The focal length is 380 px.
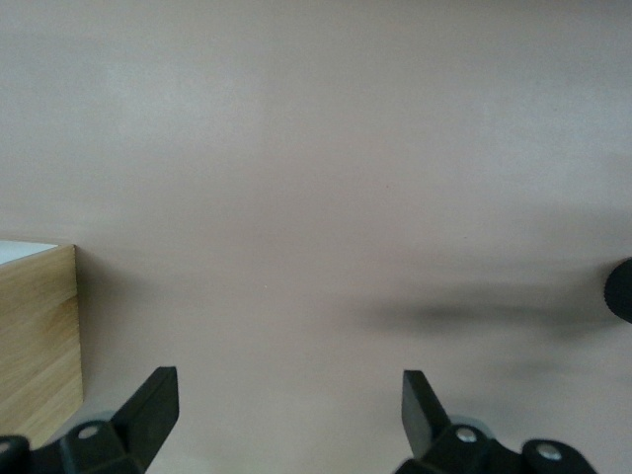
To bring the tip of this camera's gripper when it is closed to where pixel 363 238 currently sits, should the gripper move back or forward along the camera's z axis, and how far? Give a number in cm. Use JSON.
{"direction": "forward", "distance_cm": 36.5}

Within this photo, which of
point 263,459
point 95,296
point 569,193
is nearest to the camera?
point 569,193

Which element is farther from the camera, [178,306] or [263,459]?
[263,459]

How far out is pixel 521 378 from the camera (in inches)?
22.28

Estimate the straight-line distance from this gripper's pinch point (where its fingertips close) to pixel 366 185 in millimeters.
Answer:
382

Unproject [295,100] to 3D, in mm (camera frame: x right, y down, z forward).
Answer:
(-30, -179, 494)

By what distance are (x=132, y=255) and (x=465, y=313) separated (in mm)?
483

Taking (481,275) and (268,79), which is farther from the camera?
(481,275)

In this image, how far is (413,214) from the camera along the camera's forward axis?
1.709 ft

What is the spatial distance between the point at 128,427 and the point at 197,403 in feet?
1.738

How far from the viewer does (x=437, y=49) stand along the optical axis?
1.569ft

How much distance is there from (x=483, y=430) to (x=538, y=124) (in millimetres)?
454

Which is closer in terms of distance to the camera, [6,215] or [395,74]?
[395,74]

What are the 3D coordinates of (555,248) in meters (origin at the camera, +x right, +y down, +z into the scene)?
(0.329, 0.013, 0.527)

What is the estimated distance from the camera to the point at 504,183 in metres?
0.510

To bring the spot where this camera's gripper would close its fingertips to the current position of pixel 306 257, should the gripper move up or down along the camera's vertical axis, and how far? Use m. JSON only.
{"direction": "up", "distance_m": 0.034}

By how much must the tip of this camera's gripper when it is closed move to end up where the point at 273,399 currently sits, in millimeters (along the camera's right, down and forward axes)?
(-59, 186, 418)

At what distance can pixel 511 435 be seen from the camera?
58.5 centimetres

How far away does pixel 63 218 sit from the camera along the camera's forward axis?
53.1cm

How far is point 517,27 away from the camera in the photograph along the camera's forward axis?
471 millimetres

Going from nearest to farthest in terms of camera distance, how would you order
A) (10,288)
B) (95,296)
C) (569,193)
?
(10,288)
(569,193)
(95,296)

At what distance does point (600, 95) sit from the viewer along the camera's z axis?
19.11 inches

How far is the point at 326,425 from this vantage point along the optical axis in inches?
23.20

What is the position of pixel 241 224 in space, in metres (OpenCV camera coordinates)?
(-0.106, -0.019, 0.528)

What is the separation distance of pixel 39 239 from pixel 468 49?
2.079ft

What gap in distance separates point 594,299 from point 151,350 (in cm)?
65.0

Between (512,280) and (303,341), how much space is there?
310 mm
